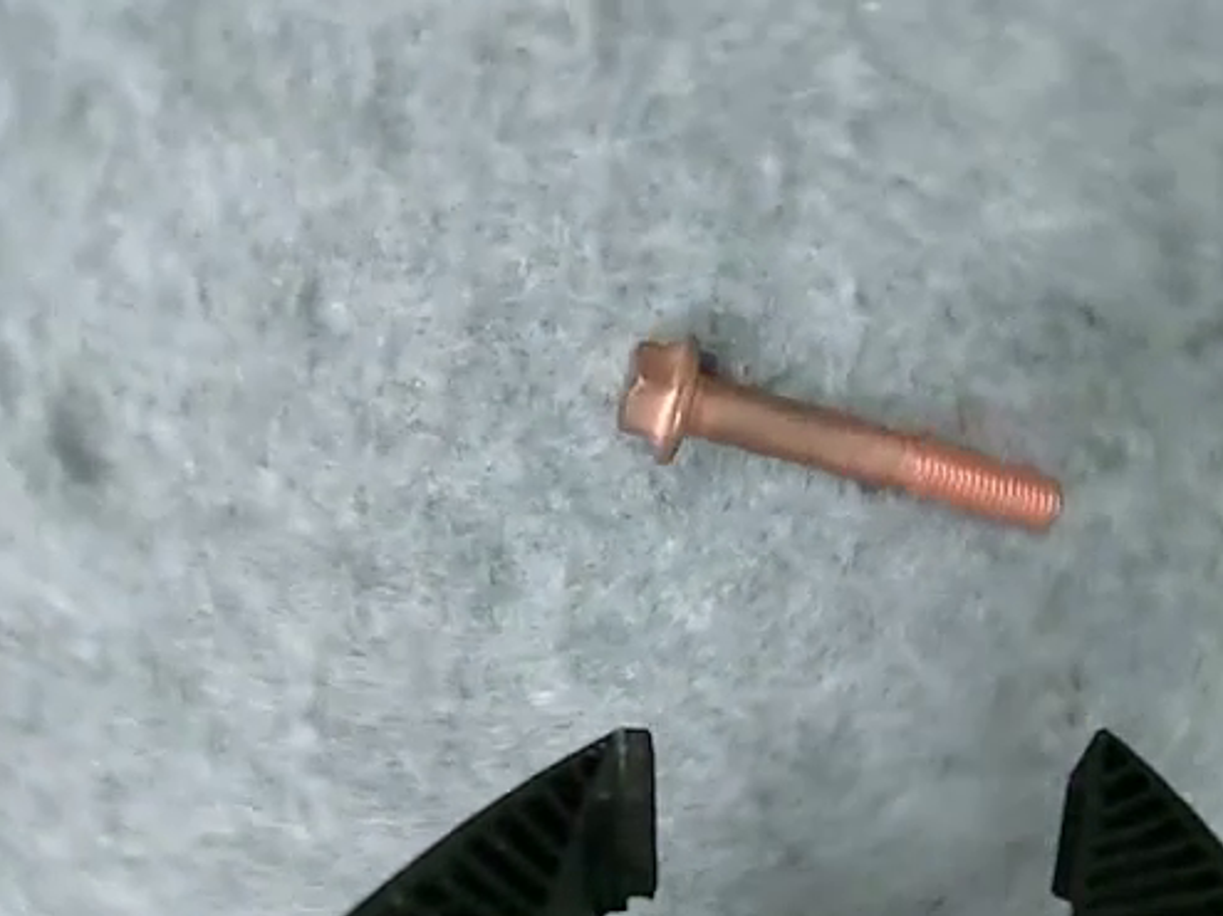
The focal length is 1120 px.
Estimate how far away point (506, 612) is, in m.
0.198
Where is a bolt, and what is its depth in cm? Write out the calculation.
Position in the image: (840, 446)
Endpoints: (623, 391), (1037, 468)
Size in the image = sqrt((1037 - 623)**2 + (468 - 391)**2) = 421 px
Physical size ~ 6.9 cm
Depth = focal length * physical size / size in the image = 1120 * 6.9 / 421 = 18.4 cm
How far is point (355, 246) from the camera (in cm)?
17.4
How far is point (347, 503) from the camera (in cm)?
19.0
